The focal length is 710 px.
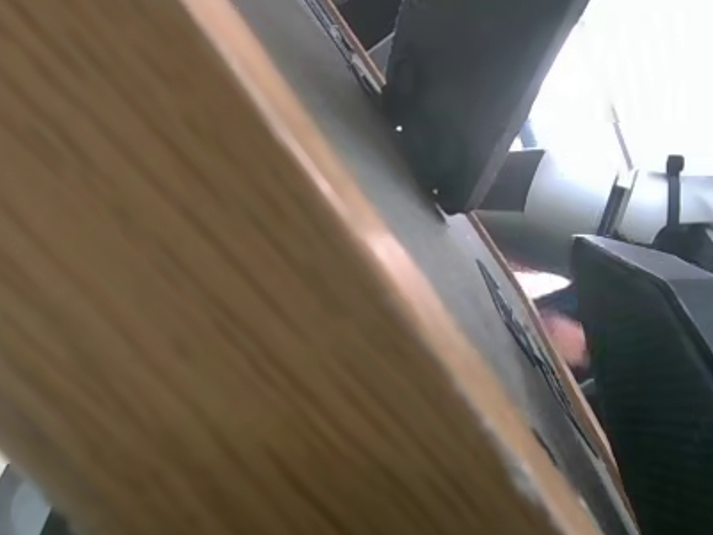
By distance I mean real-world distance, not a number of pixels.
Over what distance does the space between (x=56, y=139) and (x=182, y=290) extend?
0.53 inches

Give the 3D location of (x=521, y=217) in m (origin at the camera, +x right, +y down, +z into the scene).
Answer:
(0.089, -0.027, 0.377)

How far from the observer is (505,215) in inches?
15.03

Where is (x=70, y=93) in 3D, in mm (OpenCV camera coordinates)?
(-20, -12, 47)

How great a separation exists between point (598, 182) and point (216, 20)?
352 millimetres

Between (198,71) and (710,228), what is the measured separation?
0.335 meters

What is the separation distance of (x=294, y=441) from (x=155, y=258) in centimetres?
1.8

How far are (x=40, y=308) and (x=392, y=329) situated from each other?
2.5cm

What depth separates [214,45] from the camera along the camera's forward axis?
4.6 centimetres

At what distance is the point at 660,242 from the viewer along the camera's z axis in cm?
34.3

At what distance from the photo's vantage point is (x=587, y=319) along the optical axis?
92 millimetres

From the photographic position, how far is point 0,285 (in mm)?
47

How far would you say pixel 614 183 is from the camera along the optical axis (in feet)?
1.199

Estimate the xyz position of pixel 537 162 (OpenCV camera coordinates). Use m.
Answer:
(0.099, -0.058, 0.381)

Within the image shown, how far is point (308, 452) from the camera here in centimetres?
5.5

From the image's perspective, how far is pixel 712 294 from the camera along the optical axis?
2.94 inches

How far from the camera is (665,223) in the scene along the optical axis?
344 mm

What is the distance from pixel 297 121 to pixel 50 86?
0.017 meters
